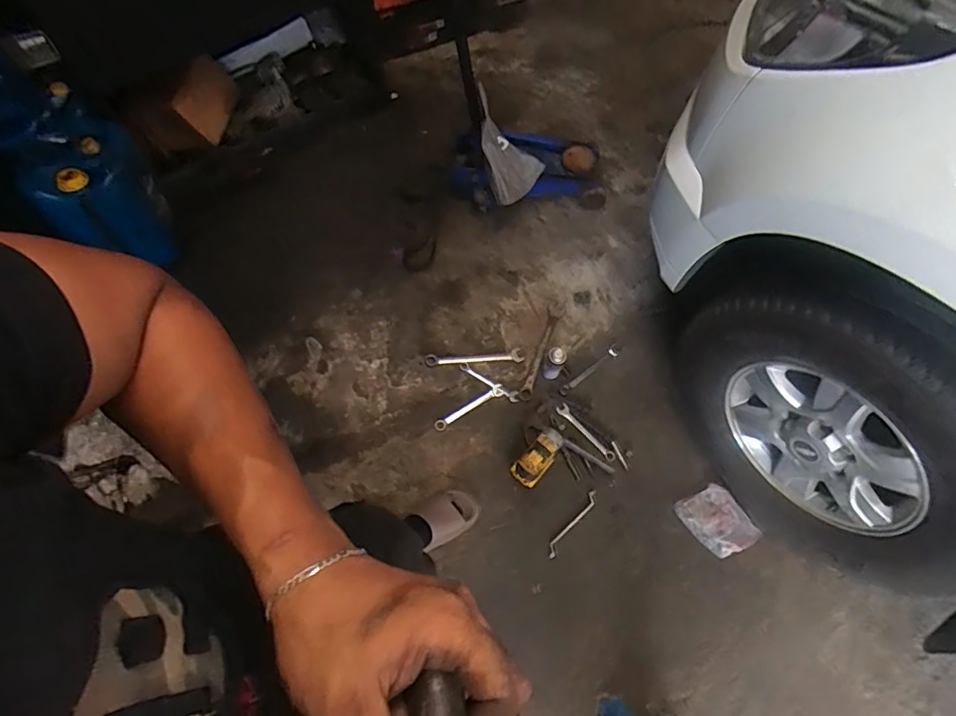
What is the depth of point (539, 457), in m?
1.283
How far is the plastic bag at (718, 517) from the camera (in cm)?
137.4
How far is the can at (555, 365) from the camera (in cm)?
148.2
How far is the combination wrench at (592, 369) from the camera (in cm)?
156.8
